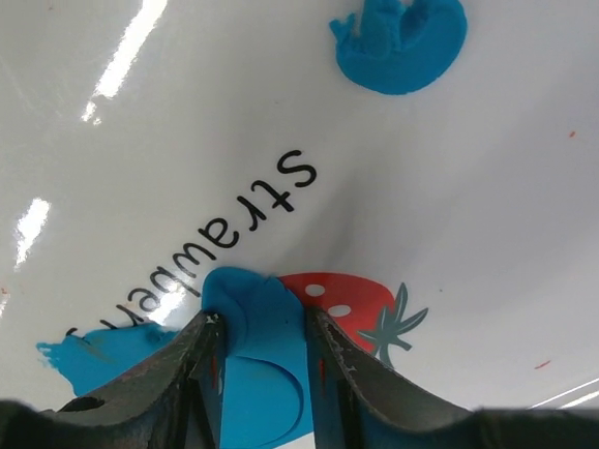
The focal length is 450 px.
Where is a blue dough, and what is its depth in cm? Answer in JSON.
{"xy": [394, 57], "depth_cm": 10.1}
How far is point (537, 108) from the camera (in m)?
0.11
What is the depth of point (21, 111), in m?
0.11
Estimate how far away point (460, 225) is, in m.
0.13
